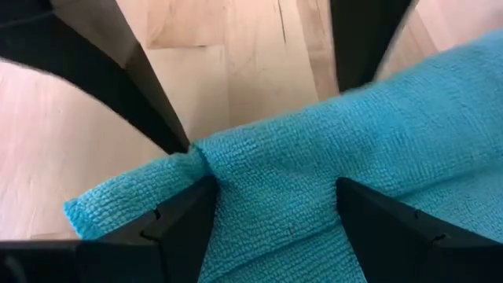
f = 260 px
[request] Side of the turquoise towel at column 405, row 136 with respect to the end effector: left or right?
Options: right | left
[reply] right
